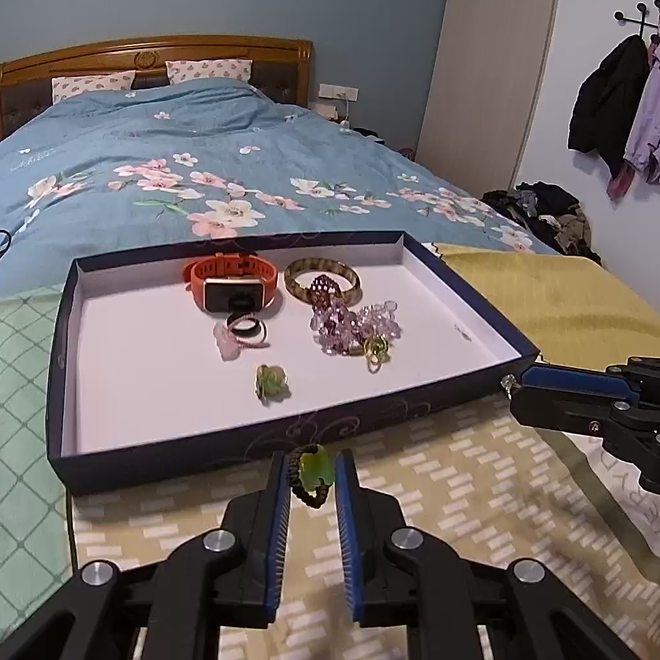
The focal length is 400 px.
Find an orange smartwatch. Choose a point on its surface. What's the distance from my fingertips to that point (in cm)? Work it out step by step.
Where the fingertips would meet: pixel (309, 465), depth ≈ 13.1 cm
Orange smartwatch: pixel (224, 281), depth ≈ 26.7 cm
Ahead = object depth − fingertip depth = 26.7 − 13.1 = 13.6 cm
Right of the fingertips ≈ -5.8 cm
Down from the fingertips ≈ -8.9 cm
Straight-line distance = √(ahead² + right² + down²) = √(13.6² + (-5.8)² + (-8.9)²) = 17.3 cm
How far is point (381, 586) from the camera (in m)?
0.07
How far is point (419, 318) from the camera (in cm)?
31.2
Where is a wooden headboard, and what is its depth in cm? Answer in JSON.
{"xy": [21, 84], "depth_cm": 128.4}
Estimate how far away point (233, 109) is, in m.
1.47
